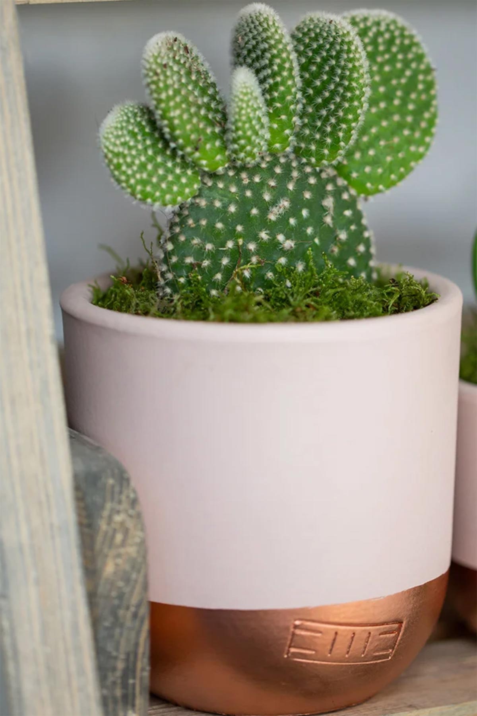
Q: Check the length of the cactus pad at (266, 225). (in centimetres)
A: 4.2 centimetres
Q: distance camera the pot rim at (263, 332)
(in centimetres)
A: 24.9 centimetres
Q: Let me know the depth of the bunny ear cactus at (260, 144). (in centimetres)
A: 27.3 centimetres
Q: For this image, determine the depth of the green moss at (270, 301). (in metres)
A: 0.274 metres
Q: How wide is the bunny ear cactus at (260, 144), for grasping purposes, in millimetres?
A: 67 millimetres
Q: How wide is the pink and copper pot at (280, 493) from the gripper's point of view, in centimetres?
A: 8.0 centimetres
